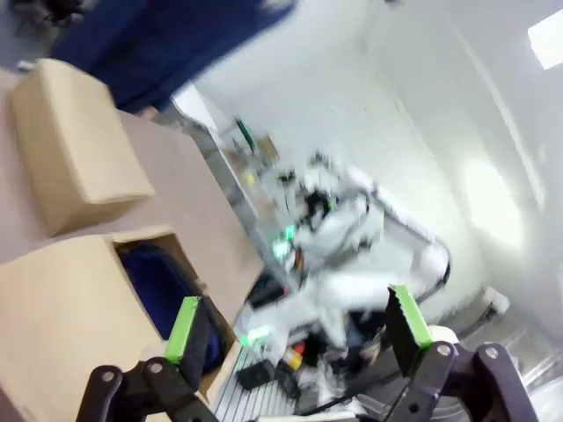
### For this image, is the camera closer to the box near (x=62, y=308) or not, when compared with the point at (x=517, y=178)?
Yes.

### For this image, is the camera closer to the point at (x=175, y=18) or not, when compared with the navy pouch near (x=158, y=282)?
No.

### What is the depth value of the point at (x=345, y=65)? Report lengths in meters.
Approximately 3.322 meters.

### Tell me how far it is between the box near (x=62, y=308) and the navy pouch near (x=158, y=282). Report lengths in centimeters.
Somewhere around 21.7 centimeters.

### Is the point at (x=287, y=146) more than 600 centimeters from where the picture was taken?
No.

